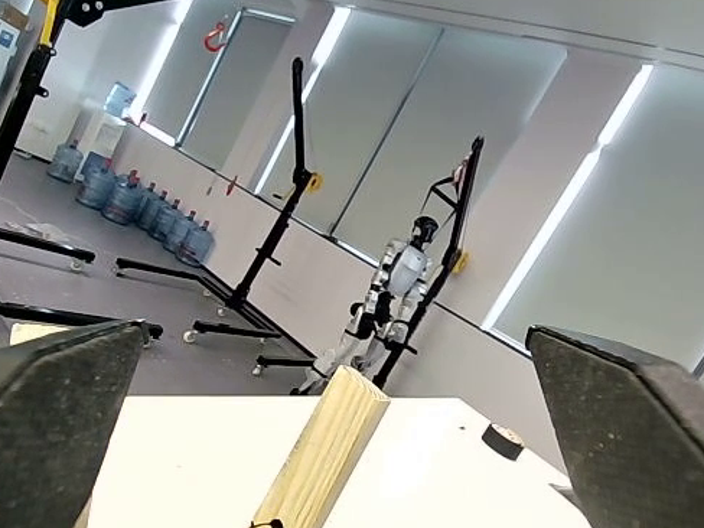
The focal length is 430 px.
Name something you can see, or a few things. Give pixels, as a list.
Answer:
- legs (319, 469)

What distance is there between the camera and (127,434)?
46.2cm

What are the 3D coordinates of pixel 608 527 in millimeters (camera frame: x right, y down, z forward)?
(42, 43, 68)

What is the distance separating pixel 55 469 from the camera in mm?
66

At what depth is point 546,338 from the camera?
0.300 feet

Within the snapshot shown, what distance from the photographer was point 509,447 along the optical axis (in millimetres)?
1019

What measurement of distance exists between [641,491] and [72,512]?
0.093 metres

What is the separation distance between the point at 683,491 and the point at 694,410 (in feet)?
0.035

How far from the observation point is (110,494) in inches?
14.92

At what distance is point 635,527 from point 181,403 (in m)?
0.597

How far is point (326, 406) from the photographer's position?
21.5cm

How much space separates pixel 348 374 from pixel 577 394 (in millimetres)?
150

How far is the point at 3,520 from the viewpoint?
0.055 metres

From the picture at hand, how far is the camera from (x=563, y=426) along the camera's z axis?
84 millimetres

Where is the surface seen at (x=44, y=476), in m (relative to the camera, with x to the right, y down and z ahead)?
(-0.046, 0.032, 0.063)
